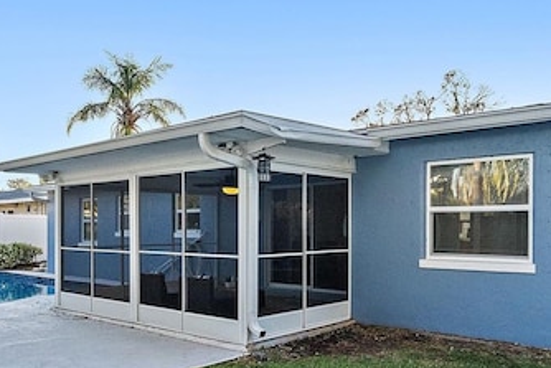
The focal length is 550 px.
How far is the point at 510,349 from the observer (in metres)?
6.70

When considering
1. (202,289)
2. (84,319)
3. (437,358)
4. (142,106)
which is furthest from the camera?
(142,106)

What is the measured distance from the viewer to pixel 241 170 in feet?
23.1

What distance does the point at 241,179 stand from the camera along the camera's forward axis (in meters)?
7.05

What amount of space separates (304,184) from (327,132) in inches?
41.9

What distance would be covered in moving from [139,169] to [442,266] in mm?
4743

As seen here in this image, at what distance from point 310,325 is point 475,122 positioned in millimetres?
3604

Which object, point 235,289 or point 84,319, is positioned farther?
point 84,319

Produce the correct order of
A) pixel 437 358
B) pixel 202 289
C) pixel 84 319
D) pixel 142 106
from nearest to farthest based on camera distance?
1. pixel 437 358
2. pixel 202 289
3. pixel 84 319
4. pixel 142 106

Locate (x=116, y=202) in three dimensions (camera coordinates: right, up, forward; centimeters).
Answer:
(-260, -31, 898)

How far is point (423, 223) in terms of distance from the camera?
305 inches

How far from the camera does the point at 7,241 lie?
20.9 metres

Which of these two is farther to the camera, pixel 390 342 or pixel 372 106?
pixel 372 106

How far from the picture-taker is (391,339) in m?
7.43

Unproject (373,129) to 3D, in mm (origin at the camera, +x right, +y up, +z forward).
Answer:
(1398, 758, 7835)

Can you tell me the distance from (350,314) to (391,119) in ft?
58.1

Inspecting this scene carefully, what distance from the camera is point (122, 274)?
8.79 m

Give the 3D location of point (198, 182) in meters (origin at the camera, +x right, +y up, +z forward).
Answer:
(-1.05, 0.01, 7.57)

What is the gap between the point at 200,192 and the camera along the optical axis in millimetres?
7568

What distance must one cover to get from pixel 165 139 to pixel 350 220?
3168mm

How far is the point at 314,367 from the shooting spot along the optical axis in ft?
19.7

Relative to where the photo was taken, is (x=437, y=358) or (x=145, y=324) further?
(x=145, y=324)

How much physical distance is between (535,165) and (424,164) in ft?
4.80
